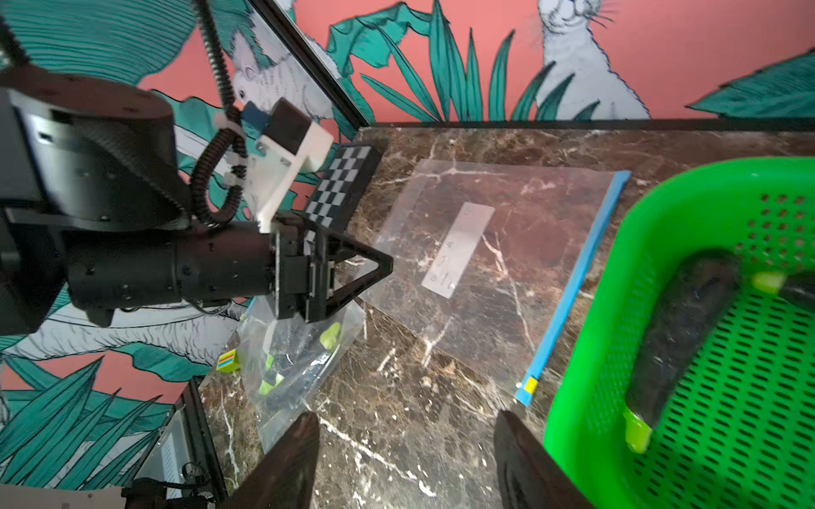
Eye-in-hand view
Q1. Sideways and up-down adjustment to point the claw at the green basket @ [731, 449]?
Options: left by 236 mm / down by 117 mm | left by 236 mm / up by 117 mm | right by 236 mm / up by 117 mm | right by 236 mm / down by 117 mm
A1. right by 236 mm / down by 117 mm

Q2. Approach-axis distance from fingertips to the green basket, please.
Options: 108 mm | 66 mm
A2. 66 mm

